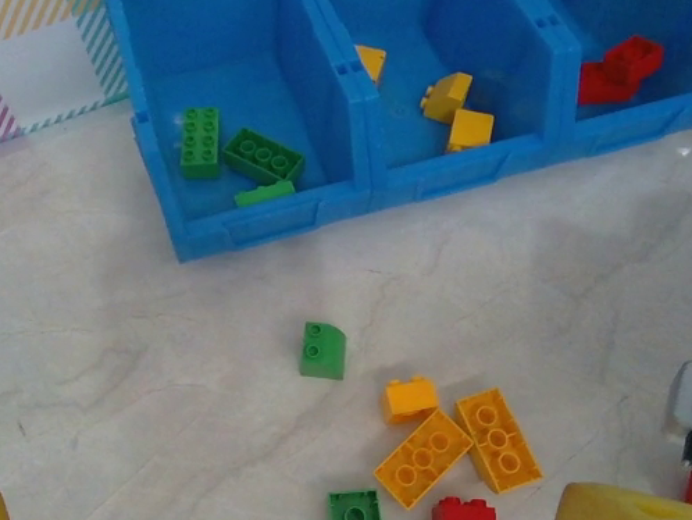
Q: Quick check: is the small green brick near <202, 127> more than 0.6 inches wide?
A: Yes.
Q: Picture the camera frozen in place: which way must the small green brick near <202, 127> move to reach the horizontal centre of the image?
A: Right.
